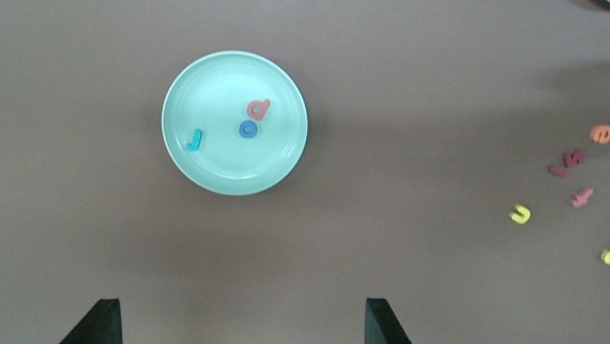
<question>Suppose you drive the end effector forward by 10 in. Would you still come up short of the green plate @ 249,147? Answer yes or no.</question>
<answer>Yes</answer>
